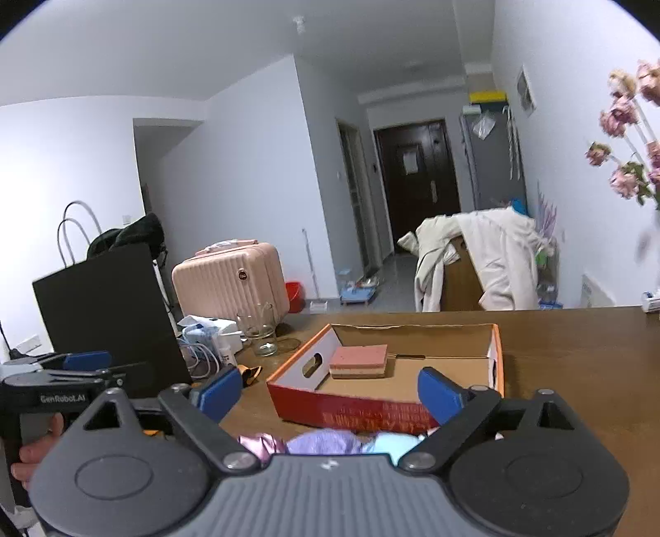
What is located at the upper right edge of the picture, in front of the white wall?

It is a spray of pink flowers.

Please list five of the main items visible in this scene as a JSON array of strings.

["wooden table", "cardboard box", "pink suitcase", "black bag", "pink flowers"]

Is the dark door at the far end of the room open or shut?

The dark door is shut.

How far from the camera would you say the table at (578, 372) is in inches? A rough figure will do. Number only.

15

